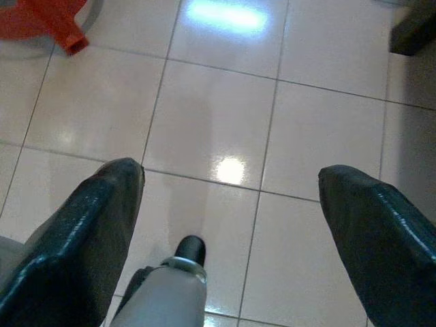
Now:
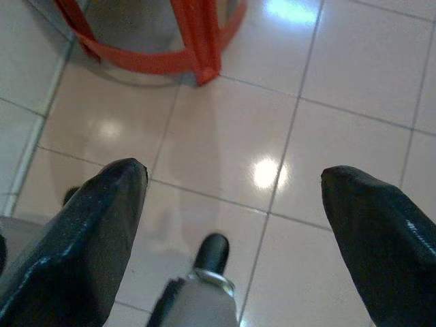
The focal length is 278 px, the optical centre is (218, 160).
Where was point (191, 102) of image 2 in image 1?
[63, 71]
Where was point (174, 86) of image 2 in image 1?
[45, 57]
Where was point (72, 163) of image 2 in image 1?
out of view
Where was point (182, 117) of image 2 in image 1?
[54, 86]
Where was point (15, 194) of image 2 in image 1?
out of view
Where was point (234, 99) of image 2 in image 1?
[106, 67]
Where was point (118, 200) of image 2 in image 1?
on the gripper
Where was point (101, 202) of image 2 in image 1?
on the gripper
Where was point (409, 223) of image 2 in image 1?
on the gripper
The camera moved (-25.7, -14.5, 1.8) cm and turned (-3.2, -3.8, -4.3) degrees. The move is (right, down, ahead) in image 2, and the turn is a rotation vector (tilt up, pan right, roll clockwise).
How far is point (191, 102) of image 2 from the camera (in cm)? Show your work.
In image 1: (63, 71)
Lens distortion: small
With the camera's turn undone = (63, 71) rotated by (3.2, 3.8, 4.3) degrees = (91, 46)
Disparity in x = 91 - 191 = -100 px
Pixels from centre = 91 - 218 = -127 px
Depth = (focal length * move right - pixels from centre * move ahead) / disparity = (278 * (-25.7) - (-127) * 1.8) / (-100) = (-7144.6 - (-228.6)) / (-100) = -6916 / (-100) = 69.2 cm
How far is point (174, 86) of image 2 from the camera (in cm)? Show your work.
In image 1: (45, 57)
Lens distortion: small
With the camera's turn undone = (45, 57) rotated by (3.2, 3.8, 4.3) degrees = (74, 31)
Disparity in x = 74 - 174 = -100 px
Pixels from centre = 74 - 218 = -144 px
Depth = (focal length * move right - pixels from centre * move ahead) / disparity = (278 * (-25.7) - (-144) * 1.8) / (-100) = (-7144.6 - (-259.2)) / (-100) = -6885.4 / (-100) = 68.9 cm
